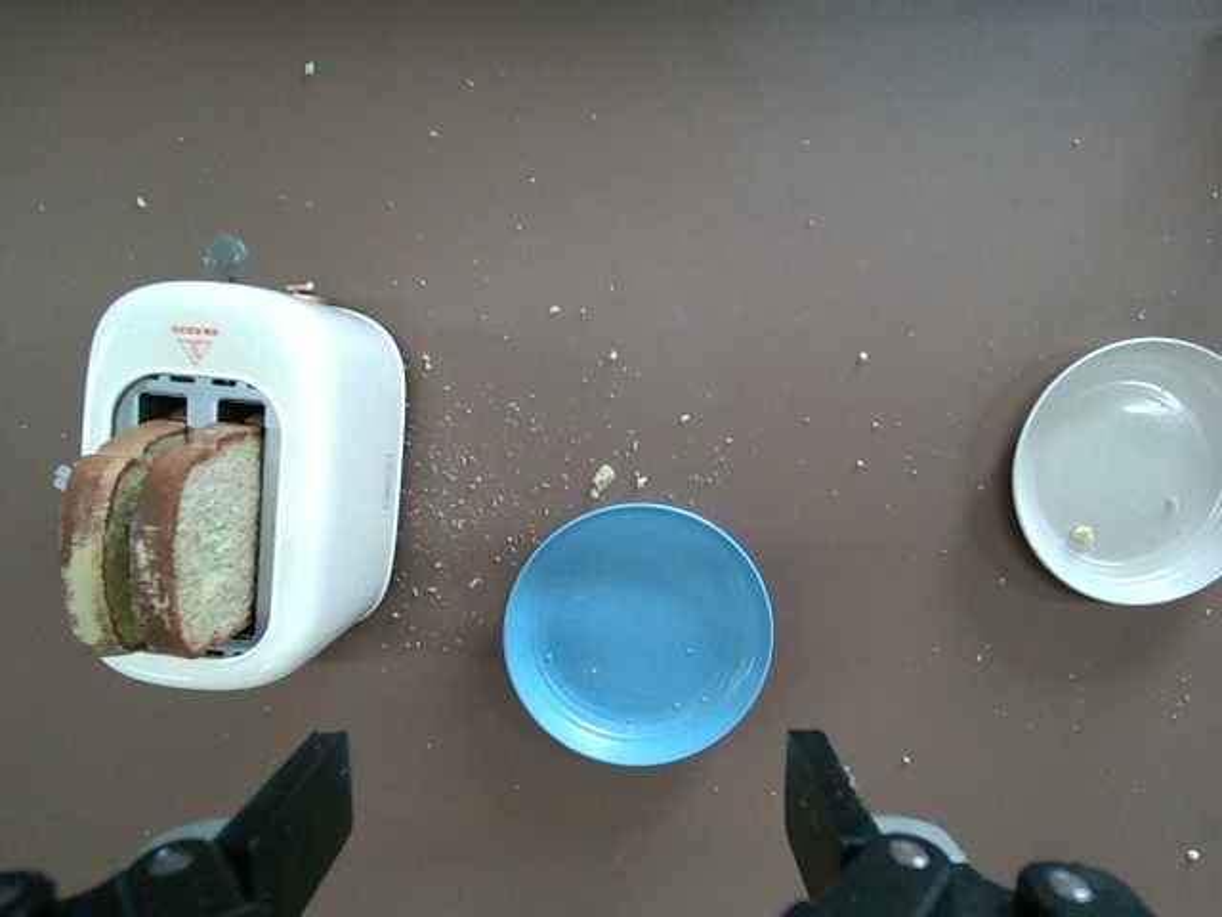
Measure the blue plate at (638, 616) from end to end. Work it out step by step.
Real size: about 19.6 cm
Edges: (505, 635), (772, 635)
Size in pixels = 772 - 505 = 267 px
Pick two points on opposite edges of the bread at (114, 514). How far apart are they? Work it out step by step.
Real size: about 10.3 cm
Edges: (88, 644), (132, 428)
Size in pixels = sqrt((132 - 88)^2 + (644 - 428)^2) = 220 px
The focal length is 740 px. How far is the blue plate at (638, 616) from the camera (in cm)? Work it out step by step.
Depth = focal length * real size / size in pixels = 740 * 19.6 / 267 = 54.3 cm
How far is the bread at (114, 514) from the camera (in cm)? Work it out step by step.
Depth = focal length * real size / size in pixels = 740 * 10.3 / 220 = 34.6 cm
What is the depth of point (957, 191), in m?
0.539
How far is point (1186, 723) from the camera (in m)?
0.578
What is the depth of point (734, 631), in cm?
55.4
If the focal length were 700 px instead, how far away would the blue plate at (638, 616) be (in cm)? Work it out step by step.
Depth = focal length * real size / size in pixels = 700 * 19.6 / 267 = 51.4 cm
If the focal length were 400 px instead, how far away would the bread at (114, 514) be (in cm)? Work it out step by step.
Depth = focal length * real size / size in pixels = 400 * 10.3 / 220 = 18.7 cm
